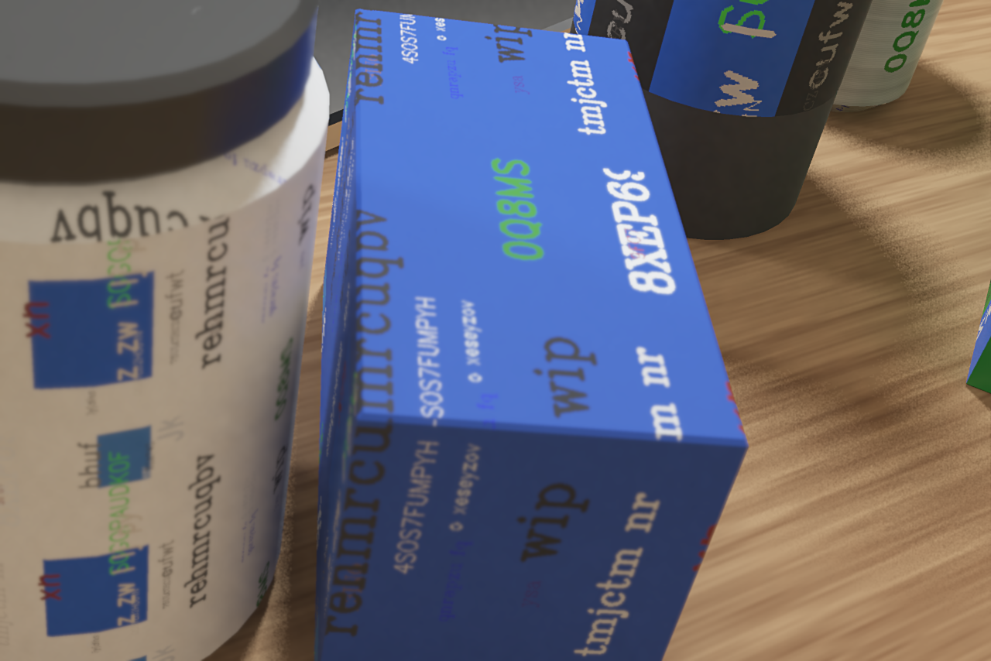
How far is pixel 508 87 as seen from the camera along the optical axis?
28.1cm

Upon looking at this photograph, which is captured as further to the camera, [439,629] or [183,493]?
[439,629]

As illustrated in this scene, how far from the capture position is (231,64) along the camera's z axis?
6.99 inches

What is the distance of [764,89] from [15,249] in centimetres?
22.8

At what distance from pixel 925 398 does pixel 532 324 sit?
161mm

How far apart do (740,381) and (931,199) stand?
0.395ft

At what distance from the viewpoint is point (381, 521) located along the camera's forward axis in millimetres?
217

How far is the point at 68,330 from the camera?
0.184m

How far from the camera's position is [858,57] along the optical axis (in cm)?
43.5

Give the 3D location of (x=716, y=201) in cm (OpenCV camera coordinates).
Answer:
(6.0, -3.5, 37.8)

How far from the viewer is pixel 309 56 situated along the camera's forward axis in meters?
0.197

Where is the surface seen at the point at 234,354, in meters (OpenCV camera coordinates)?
(-0.038, 0.004, 0.205)

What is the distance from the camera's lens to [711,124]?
362mm

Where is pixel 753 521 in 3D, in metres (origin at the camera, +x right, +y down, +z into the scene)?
(0.056, 0.042, 0.306)

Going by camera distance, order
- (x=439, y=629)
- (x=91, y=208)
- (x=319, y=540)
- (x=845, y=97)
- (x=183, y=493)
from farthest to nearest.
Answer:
(x=845, y=97), (x=319, y=540), (x=439, y=629), (x=183, y=493), (x=91, y=208)

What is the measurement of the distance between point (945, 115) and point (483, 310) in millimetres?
292

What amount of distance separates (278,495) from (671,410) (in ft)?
0.245

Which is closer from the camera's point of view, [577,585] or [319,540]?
[577,585]

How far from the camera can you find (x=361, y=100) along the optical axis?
26.8 centimetres

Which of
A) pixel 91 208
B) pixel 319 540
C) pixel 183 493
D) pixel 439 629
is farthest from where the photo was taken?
pixel 319 540

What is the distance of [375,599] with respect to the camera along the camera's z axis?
230 mm
